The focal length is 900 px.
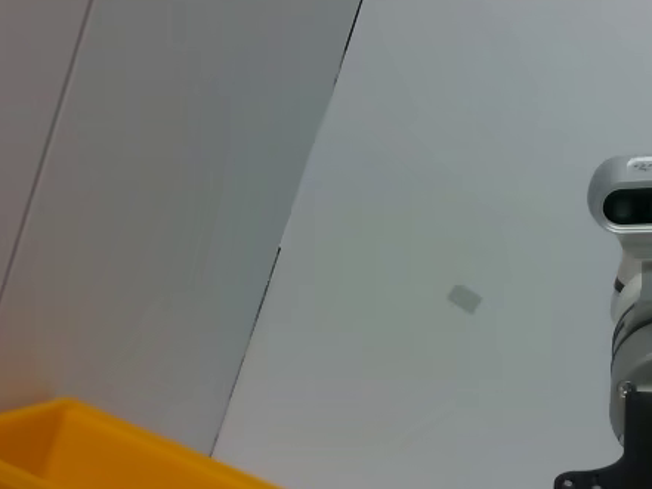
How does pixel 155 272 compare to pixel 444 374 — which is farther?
pixel 444 374

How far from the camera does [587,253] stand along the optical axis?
0.843 meters

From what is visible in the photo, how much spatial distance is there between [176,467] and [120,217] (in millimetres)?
177

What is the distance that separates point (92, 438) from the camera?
624 millimetres

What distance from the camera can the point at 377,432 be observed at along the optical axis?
0.899 metres

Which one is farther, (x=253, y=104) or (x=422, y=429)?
(x=422, y=429)

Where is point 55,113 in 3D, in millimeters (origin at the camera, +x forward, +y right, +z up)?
(535, -158, 77)

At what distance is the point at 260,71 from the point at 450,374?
0.347 metres

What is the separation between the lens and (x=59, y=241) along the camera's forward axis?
1.915 ft

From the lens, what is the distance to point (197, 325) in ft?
2.676

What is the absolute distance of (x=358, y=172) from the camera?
2.976ft

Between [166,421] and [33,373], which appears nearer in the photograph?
[33,373]

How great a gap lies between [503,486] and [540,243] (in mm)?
239

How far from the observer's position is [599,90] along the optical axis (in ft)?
2.755

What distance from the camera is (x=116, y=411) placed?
73.2 centimetres

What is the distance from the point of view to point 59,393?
64.7cm

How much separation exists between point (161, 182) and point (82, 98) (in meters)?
0.129

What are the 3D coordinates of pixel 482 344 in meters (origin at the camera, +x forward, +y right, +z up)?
(0.871, 0.153, -0.098)

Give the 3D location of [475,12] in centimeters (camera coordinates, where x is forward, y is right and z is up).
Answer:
(87.4, 14.4, 22.4)

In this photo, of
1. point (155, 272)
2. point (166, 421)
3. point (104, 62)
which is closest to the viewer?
point (104, 62)

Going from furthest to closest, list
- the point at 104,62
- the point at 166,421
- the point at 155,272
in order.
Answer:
1. the point at 166,421
2. the point at 155,272
3. the point at 104,62

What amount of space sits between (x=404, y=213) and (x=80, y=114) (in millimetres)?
409

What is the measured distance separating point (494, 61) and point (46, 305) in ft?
1.606
